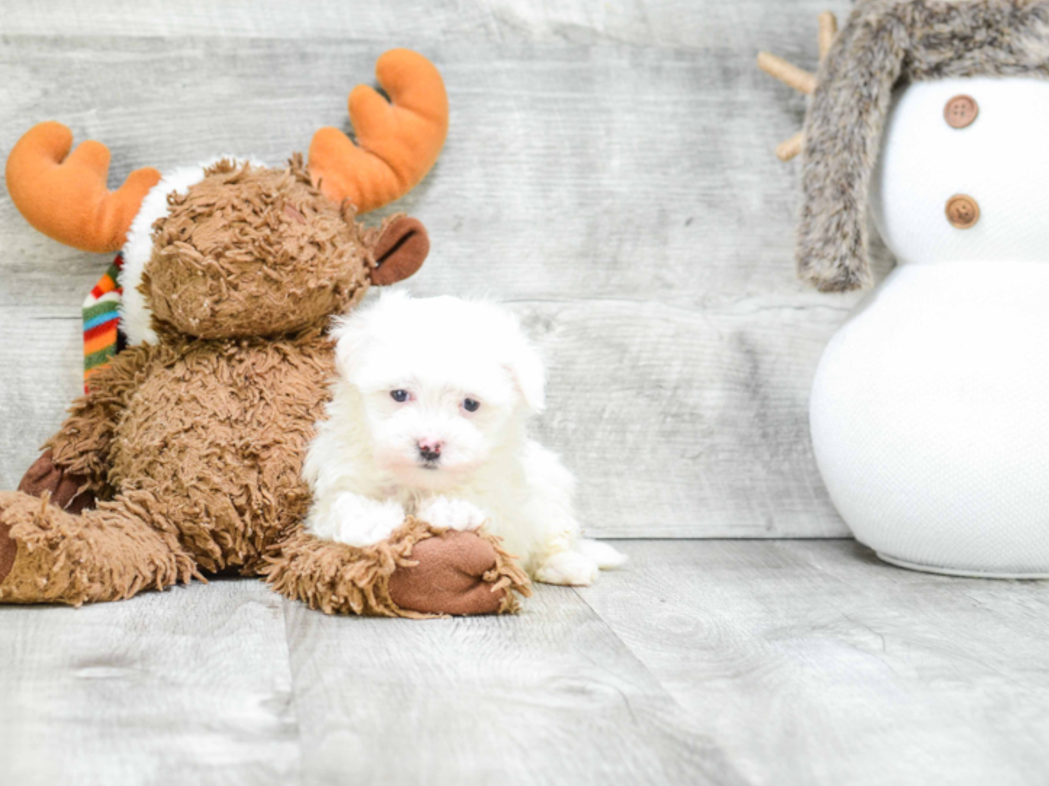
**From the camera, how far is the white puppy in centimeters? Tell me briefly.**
100.1 cm from the camera.

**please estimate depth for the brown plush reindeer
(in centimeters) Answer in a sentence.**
The brown plush reindeer sits about 109.5 cm away.

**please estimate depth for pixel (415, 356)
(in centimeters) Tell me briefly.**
Depth: 100.5 cm.

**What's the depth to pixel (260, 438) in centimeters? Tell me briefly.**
About 108.0 cm.

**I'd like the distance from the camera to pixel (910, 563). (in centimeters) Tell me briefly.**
117.0 cm or so.

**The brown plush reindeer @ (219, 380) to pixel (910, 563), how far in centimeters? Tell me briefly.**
Close to 45.0 cm.

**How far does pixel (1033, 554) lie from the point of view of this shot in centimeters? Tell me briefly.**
Close to 112.1 cm.

